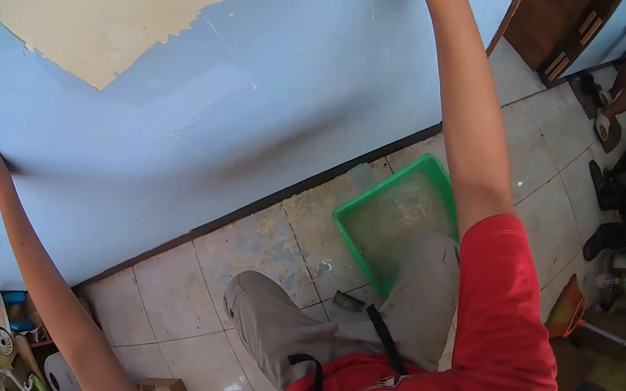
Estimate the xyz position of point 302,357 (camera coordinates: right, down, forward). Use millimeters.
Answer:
(-25, 361, 485)

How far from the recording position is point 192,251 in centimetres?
92.3

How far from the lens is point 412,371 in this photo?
1.323 feet

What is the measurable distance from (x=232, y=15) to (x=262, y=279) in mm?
573

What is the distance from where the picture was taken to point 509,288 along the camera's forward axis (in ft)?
0.525

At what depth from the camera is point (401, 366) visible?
0.421m

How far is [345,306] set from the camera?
31.92 inches

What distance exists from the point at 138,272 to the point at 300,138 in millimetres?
1027

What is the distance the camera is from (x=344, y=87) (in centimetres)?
40.6

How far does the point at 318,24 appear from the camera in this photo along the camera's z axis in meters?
0.252

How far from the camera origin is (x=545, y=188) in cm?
78.2

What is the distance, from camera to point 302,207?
90.4 centimetres

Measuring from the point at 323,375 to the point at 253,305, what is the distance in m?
0.228

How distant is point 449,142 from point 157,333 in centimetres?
128.9

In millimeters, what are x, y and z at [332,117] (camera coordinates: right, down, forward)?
(40, -157, 496)

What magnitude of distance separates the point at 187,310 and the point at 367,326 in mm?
751

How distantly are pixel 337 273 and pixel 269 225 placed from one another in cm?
29.5

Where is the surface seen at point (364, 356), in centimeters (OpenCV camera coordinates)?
(11.5, 36.1, 48.2)
